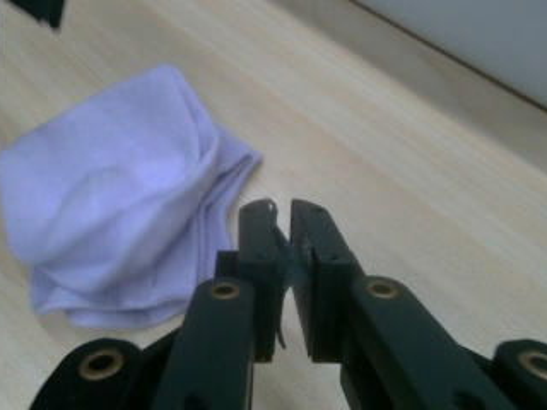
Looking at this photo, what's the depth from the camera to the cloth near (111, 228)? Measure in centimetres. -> 12.5
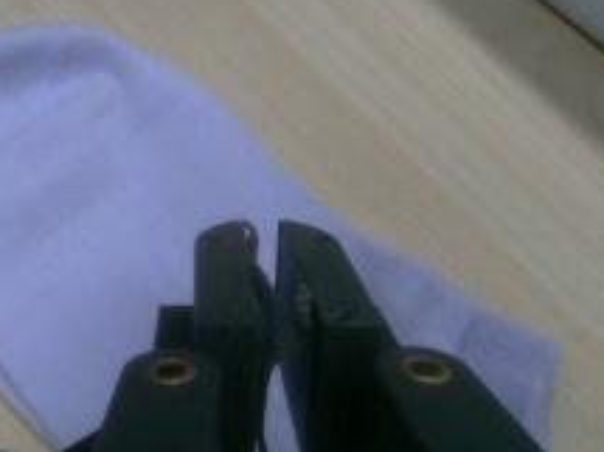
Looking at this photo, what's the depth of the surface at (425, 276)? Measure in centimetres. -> 15.4
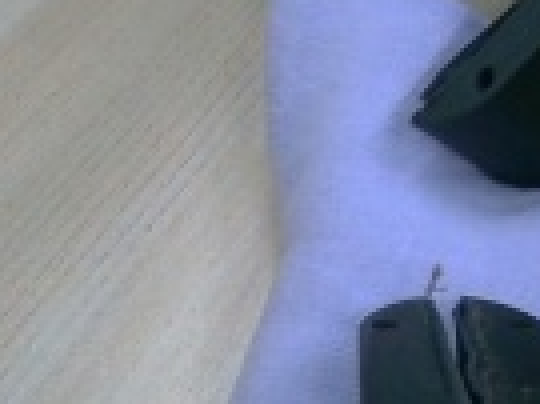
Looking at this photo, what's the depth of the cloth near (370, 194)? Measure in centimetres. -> 11.0
